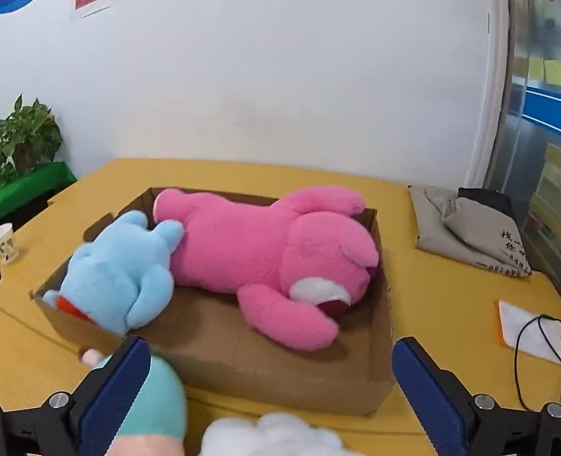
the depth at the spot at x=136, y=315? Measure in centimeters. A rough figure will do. 31cm
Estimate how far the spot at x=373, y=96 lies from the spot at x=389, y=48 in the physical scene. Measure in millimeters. 161mm
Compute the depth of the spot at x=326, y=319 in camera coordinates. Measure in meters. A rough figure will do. 0.32m
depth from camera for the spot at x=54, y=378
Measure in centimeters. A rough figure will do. 26cm
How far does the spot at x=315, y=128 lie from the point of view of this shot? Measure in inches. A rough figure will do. 34in
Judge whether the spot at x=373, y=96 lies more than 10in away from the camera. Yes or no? yes
